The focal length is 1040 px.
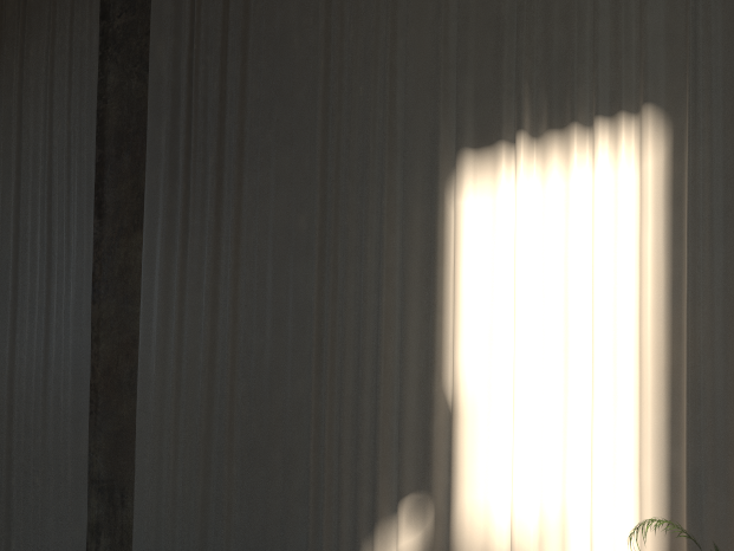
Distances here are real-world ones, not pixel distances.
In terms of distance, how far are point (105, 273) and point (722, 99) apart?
23.6ft

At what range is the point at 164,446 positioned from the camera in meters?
10.9

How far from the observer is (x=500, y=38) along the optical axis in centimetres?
901

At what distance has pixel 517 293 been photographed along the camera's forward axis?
27.5 feet

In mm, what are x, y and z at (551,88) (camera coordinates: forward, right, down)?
(8618, 1428, -1429)

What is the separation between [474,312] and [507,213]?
830mm

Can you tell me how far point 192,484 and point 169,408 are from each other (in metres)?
0.84

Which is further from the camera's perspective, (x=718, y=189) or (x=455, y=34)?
(x=455, y=34)

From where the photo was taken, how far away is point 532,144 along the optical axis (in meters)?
8.67

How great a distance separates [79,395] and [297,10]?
4.90 meters

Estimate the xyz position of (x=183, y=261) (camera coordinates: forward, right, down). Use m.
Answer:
(11.08, -1.94, -0.14)

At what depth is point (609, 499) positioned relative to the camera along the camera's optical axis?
25.0ft

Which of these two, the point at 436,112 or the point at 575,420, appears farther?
the point at 436,112

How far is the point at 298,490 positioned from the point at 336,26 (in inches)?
170

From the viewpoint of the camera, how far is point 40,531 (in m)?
12.0

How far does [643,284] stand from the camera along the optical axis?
7.77m

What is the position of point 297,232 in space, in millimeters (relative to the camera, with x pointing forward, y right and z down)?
(10095, -668, -401)

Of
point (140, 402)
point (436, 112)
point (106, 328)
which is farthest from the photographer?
point (106, 328)

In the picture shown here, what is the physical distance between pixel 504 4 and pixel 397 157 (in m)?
1.50

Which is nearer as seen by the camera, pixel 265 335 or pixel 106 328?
pixel 265 335

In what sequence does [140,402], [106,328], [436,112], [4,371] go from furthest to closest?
[4,371] → [106,328] → [140,402] → [436,112]

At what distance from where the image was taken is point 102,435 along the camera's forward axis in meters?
11.8

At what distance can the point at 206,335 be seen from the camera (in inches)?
418
